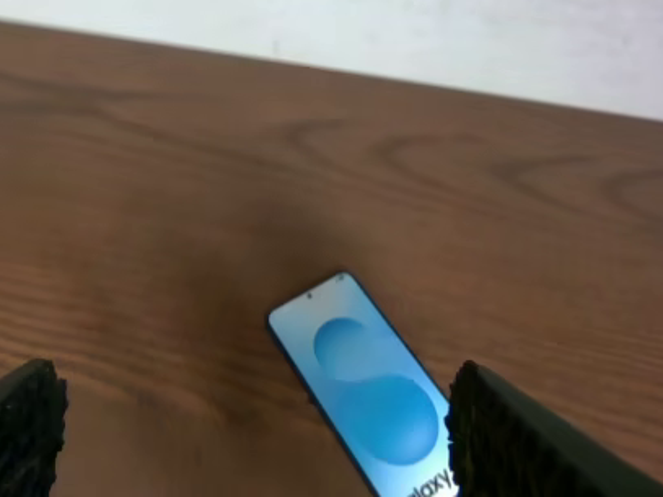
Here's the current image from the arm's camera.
**Question:** how to center the jaws on the phone at pixel (378, 398)? left or right, up or down, how much
Answer in a sentence.
**Answer:** Getting the TCP in line with the phone at pixel (378, 398) takes 76mm to the right and 191mm down.

**Question:** If I'm looking through this camera, how far away is the phone at pixel (378, 398)? Answer in a sentence.
**Answer:** The range from the camera to the phone at pixel (378, 398) is 342mm.

